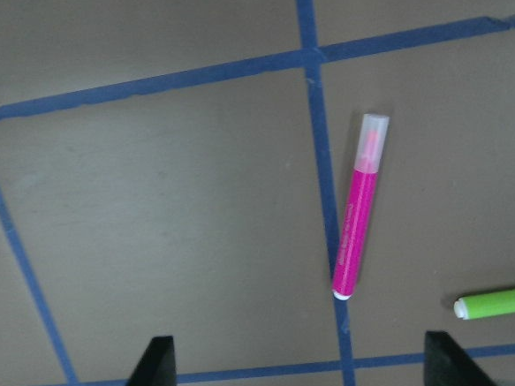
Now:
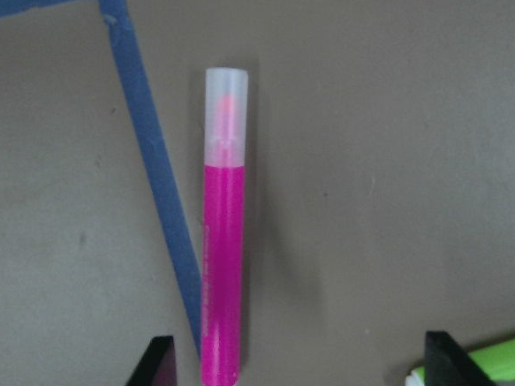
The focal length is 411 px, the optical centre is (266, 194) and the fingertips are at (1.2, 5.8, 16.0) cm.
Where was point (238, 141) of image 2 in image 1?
[377, 158]
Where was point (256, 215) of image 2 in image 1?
[378, 199]
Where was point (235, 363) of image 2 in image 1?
[354, 282]
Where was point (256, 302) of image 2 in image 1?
[371, 250]
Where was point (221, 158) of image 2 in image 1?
[366, 168]
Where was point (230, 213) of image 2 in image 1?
[365, 198]
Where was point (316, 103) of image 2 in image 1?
[427, 136]
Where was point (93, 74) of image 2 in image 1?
[294, 111]
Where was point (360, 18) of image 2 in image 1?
[463, 85]
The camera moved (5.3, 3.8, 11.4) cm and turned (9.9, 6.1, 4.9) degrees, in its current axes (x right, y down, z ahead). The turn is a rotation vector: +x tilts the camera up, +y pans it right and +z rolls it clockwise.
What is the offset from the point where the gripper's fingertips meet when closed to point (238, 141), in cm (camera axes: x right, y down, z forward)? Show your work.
Same point in image 1: (377, 158)
Lens distortion: small
Corrected for the turn = (377, 158) rotated by (-9.9, -6.1, -4.9) degrees = (331, 222)
Shift in x = 331 - 238 = 93 px
Pixels from centre = 331 - 266 = 65 px
Depth = (focal length × move right - pixels from centre × move ahead) / shift = (411 × 5.3 - 65 × 11.4) / 93 = (2178.3 - 741) / 93 = 1437.3 / 93 = 15.5 cm
Right of the camera = (x - centre x) × depth / focal length = (238 - 266) × 15.5 / 411 = -1.1 cm
Down from the camera = (y - centre y) × depth / focal length = (141 - 194) × 15.5 / 411 = -2.0 cm
Offset = (right, down, depth) - fingertips = (-1.1, -2.0, 15.5) - (1.2, 5.8, 16.0) = (-2.3, -7.8, -0.5) cm
Between the fingers? no
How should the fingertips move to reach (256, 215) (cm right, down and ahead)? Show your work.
Same point in image 1: (378, 199)
Lens distortion: small
Corrected for the turn = (378, 199) rotated by (-9.9, -6.1, -4.9) degrees = (336, 262)
Shift in x = 336 - 256 = 80 px
Pixels from centre = 336 - 266 = 70 px
Depth = (focal length × move right - pixels from centre × move ahead) / shift = (411 × 5.3 - 70 × 11.4) / 80 = (2178.3 - 798) / 80 = 1380.3 / 80 = 17.3 cm
Right of the camera = (x - centre x) × depth / focal length = (256 - 266) × 17.3 / 411 = -0.4 cm
Down from the camera = (y - centre y) × depth / focal length = (215 - 194) × 17.3 / 411 = 0.9 cm
Offset = (right, down, depth) - fingertips = (-0.4, 0.9, 17.3) - (1.2, 5.8, 16.0) = (-1.6, -4.9, 1.3) cm
Between the fingers? no
